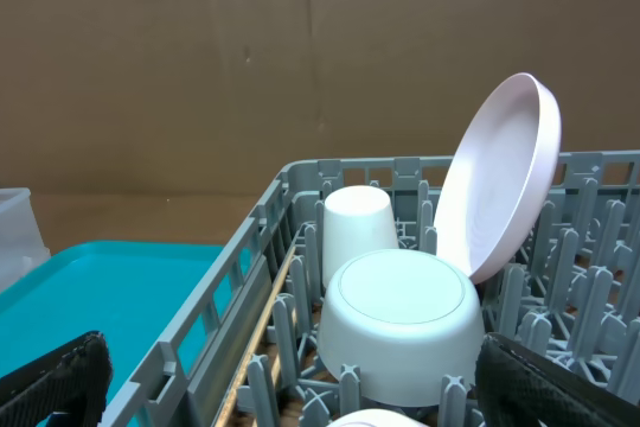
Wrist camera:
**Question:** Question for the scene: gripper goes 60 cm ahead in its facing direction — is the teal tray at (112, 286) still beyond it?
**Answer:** no

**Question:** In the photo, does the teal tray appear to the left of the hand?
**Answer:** yes

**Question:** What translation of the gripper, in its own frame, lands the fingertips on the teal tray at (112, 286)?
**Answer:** 22.1 cm to the left / 20.5 cm down / 31.3 cm forward

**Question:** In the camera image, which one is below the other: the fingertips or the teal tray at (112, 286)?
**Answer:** the fingertips

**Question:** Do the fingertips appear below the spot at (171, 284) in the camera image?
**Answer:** yes

